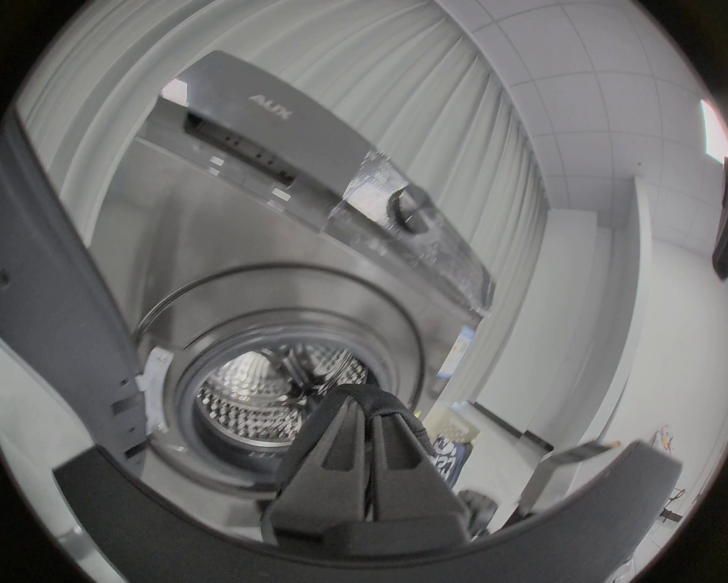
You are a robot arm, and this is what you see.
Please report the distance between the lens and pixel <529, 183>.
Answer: approximately 149.6 cm
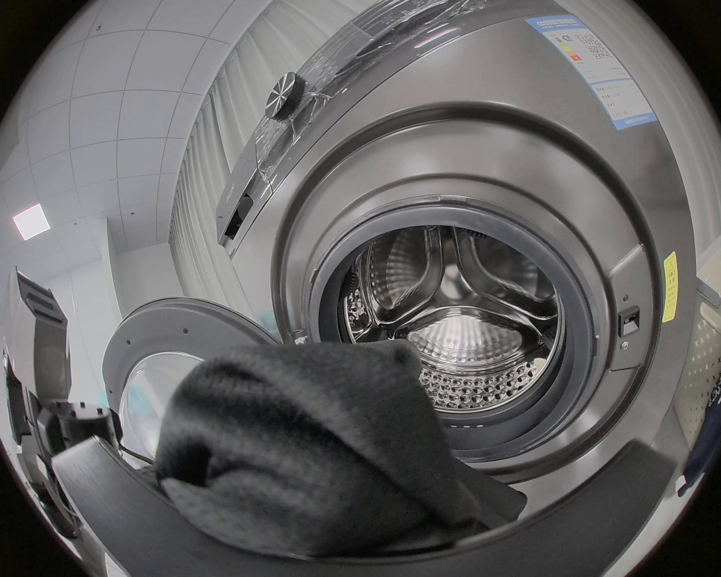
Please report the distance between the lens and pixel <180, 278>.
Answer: approximately 283.3 cm
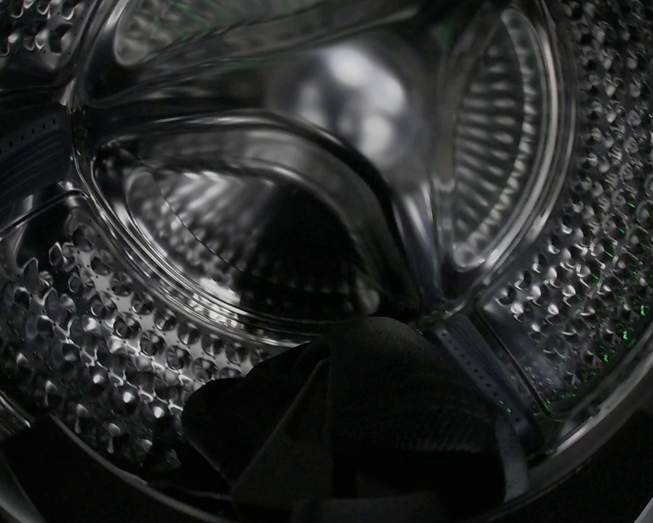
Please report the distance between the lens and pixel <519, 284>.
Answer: approximately 20.1 cm
